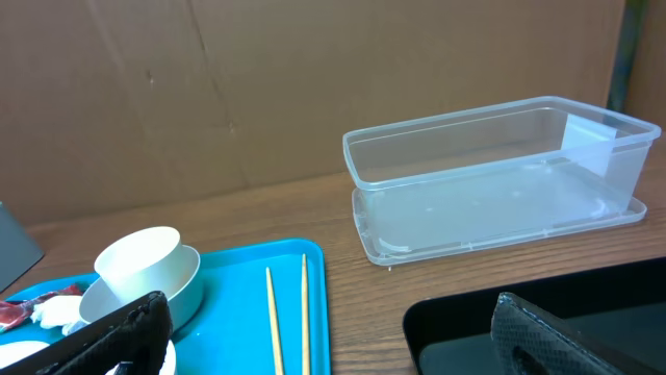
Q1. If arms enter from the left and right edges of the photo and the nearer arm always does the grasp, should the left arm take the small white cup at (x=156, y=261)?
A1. yes

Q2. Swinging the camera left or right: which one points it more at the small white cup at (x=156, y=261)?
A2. left

